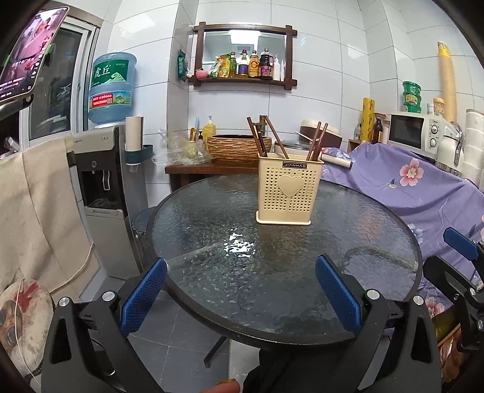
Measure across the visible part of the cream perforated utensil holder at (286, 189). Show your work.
Physical span ~ 13.3 cm
Opposite edges: (258, 187), (317, 190)
Apparent span = sqrt((317 - 258)**2 + (190 - 187)**2) = 59 px
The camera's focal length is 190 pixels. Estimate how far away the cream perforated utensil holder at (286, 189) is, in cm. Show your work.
Distance from the camera = focal length * physical span / apparent span = 190 * 13.3 / 59 = 42.8 cm
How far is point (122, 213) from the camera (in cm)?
79.7
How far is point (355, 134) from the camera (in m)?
1.256
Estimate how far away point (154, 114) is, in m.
0.871
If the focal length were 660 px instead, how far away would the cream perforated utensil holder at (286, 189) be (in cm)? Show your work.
Distance from the camera = focal length * physical span / apparent span = 660 * 13.3 / 59 = 148.8 cm
